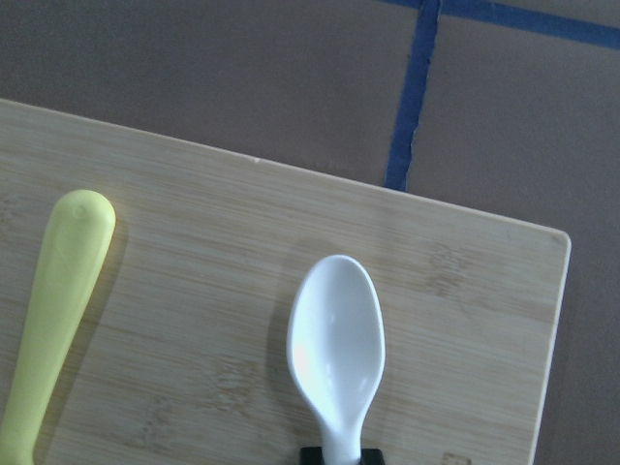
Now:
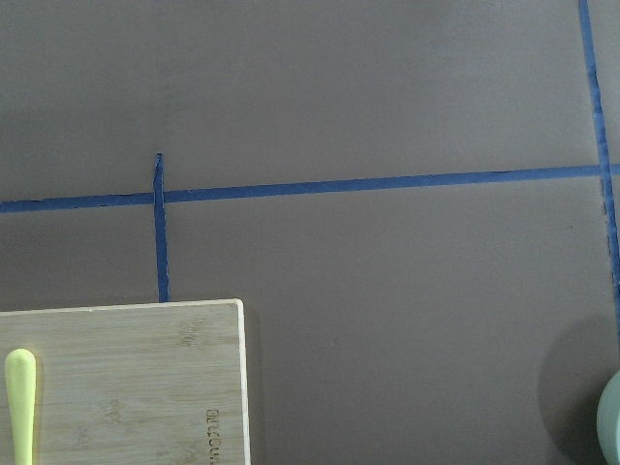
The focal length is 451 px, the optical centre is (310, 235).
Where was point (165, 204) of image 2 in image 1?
[441, 17]
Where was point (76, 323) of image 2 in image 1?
[218, 177]
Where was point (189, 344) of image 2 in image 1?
[441, 293]
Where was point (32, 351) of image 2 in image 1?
[113, 207]
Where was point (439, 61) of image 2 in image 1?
out of view
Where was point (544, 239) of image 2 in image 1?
out of view
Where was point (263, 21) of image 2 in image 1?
out of view
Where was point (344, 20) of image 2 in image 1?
out of view
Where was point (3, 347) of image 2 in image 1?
[59, 182]
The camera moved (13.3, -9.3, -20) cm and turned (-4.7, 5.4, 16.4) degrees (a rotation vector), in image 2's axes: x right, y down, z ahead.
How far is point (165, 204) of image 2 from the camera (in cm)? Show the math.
In image 1: (441, 17)
Lens distortion: small
With the camera's turn undone = (441, 17) rotated by (4.7, -5.4, -16.4) degrees = (328, -50)
Disparity in y = -50 - 204 = -254 px
Pixels from centre = -50 - 235 = -285 px
Depth = (focal length * move down - pixels from centre * move ahead) / disparity = (451 * (-9.3) - (-285) * (-20)) / (-254) = (-4194.3 - 5700) / (-254) = -9894.3 / (-254) = 39.0 cm
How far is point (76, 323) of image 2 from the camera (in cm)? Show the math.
In image 1: (218, 177)
Lens distortion: small
With the camera's turn undone = (218, 177) rotated by (4.7, -5.4, -16.4) degrees = (153, 173)
Disparity in y = 173 - 323 = -150 px
Pixels from centre = 173 - 235 = -62 px
Depth = (focal length * move down - pixels from centre * move ahead) / disparity = (451 * (-9.3) - (-62) * (-20)) / (-150) = (-4194.3 - 1240) / (-150) = -5434.3 / (-150) = 36.2 cm
